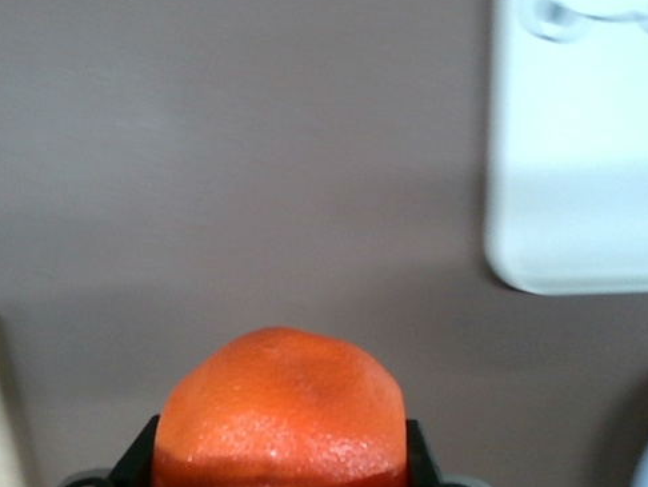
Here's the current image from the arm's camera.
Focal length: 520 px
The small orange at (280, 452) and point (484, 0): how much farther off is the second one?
Estimated 19.8 centimetres.
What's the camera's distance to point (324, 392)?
12.5 centimetres or so.
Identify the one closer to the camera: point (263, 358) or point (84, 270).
Point (263, 358).
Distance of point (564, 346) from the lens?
The depth is 34.9 centimetres.
